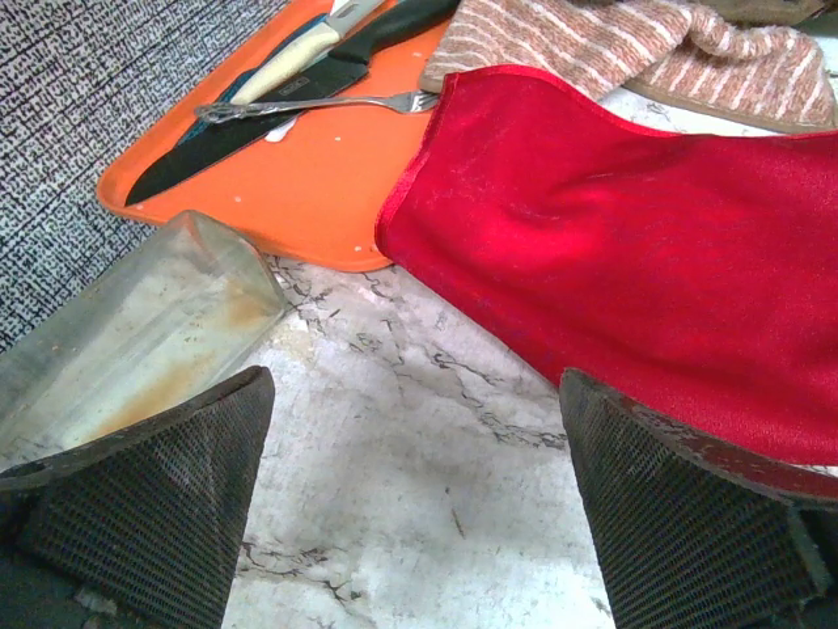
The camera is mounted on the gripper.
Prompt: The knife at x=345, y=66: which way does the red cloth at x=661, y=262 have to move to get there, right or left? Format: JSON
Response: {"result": "left"}

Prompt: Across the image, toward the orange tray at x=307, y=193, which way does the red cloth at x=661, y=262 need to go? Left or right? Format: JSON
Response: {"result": "left"}

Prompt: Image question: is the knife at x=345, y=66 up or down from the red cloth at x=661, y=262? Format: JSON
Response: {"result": "up"}

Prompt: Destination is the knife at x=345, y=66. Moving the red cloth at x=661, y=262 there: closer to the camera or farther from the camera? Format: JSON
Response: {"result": "farther"}

